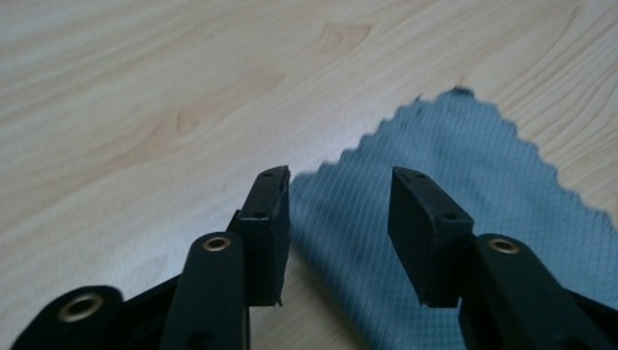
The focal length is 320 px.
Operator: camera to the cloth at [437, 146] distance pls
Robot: From the lens, the cloth at [437, 146] is about 161 millimeters away.
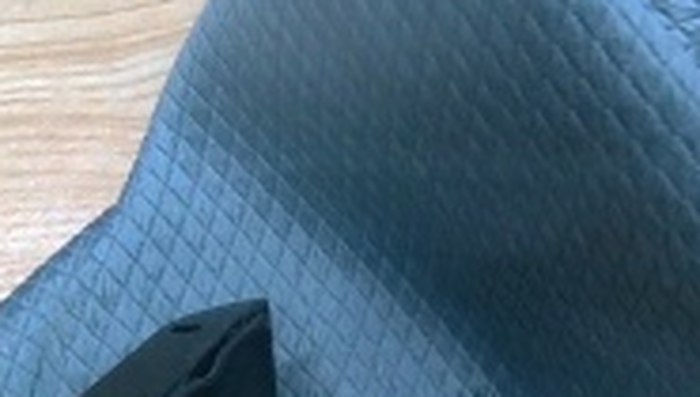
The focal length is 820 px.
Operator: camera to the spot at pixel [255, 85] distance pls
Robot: From the lens, the spot at pixel [255, 85] is about 91 millimeters away.
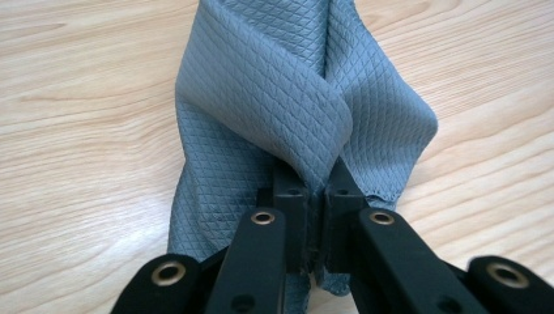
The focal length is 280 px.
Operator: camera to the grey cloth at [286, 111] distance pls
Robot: From the lens, the grey cloth at [286, 111] is about 80 millimeters away.
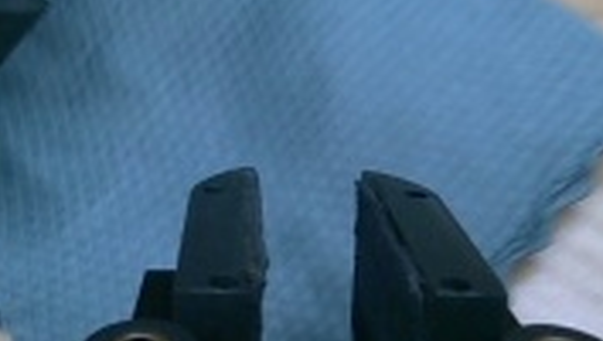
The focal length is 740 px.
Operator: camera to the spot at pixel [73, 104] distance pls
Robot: From the lens, the spot at pixel [73, 104] is about 154 millimeters away.
